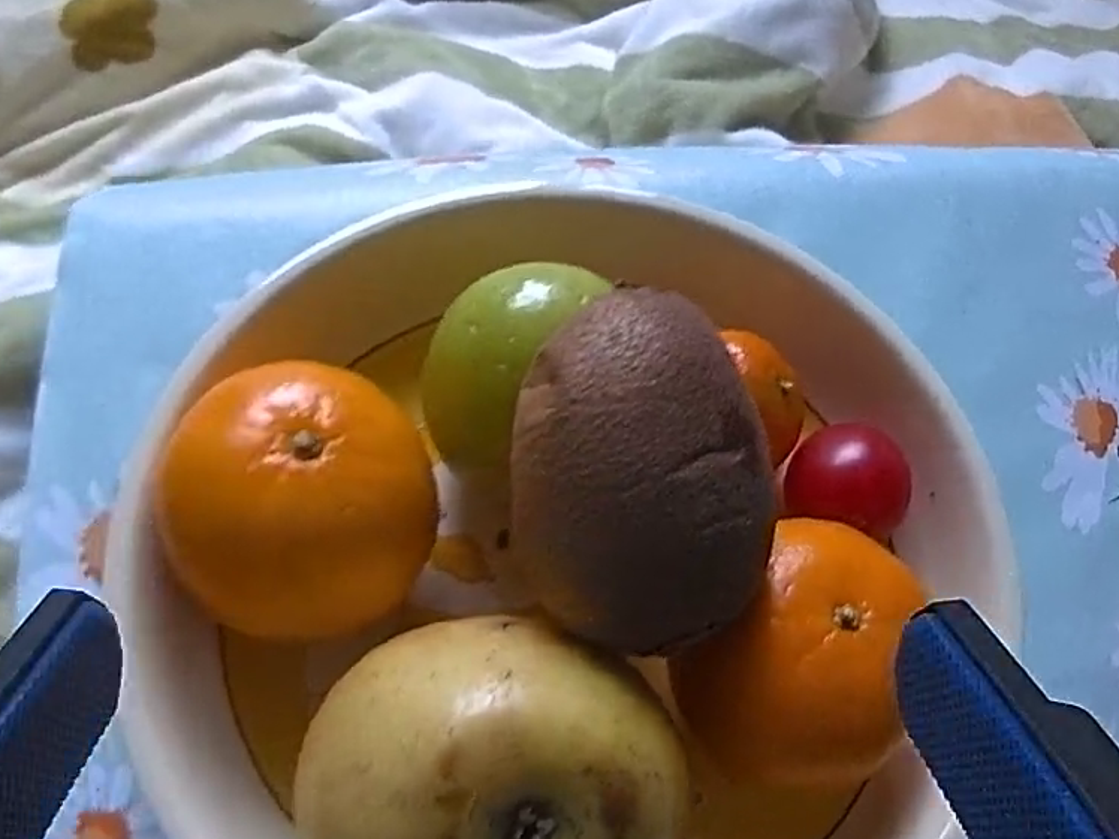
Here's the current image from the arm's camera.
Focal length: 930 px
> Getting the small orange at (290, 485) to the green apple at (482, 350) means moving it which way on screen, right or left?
Right
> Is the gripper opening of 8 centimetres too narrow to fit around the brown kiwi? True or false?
False
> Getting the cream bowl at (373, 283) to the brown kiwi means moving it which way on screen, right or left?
Right
